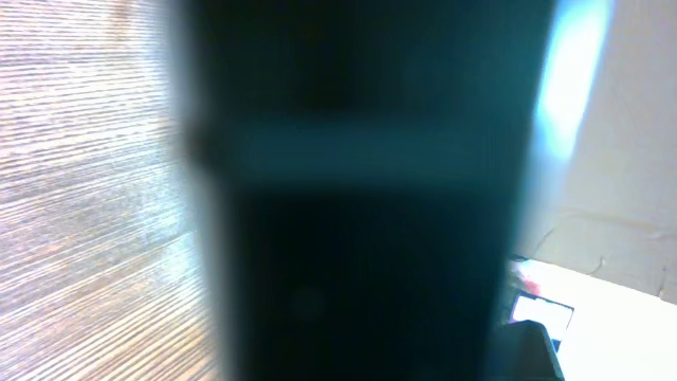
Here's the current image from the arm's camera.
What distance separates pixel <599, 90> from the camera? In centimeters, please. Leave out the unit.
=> 60.0
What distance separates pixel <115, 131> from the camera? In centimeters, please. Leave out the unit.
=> 21.3
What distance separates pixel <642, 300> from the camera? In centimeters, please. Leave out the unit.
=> 68.5
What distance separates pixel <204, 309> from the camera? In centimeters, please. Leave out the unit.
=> 31.2
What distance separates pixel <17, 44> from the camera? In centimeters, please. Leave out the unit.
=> 16.8
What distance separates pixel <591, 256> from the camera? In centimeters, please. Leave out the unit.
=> 70.2
